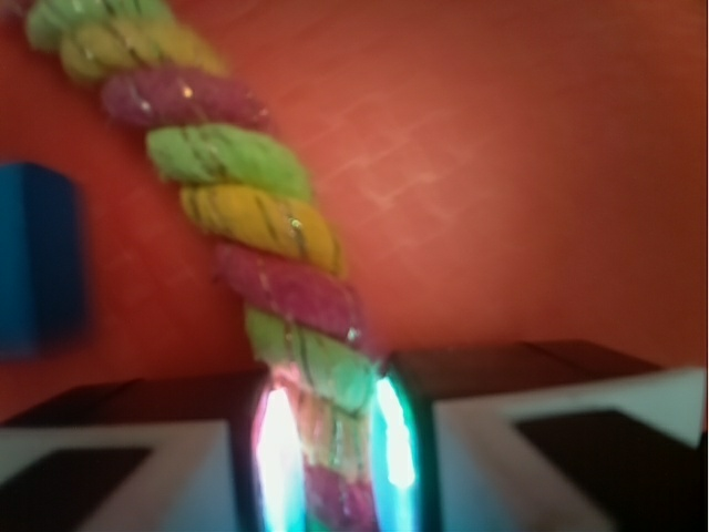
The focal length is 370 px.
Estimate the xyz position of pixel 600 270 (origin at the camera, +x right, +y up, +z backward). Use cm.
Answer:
(6.6, 0.0, -8.8)

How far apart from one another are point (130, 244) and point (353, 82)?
6.2cm

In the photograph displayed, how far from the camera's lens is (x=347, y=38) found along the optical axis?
8.3 centimetres

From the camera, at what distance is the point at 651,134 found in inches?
3.53

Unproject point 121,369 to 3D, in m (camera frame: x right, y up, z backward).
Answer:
(-0.047, -0.022, -0.078)

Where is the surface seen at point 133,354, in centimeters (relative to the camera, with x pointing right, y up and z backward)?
(-4.5, -1.8, -7.8)

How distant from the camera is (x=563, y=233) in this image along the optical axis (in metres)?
0.087

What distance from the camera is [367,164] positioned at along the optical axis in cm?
8.3

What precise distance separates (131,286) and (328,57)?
2.68 inches

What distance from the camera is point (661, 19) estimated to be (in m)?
0.090

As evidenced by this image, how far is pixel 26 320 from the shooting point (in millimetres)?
64

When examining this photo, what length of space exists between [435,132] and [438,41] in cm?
2.3

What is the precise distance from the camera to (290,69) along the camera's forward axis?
0.081 meters

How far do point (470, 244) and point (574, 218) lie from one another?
0.028 meters

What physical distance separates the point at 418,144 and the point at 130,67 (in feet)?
0.206

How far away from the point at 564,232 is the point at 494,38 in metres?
0.051

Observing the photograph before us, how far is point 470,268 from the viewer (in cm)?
8.5

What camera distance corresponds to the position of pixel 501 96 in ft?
0.282
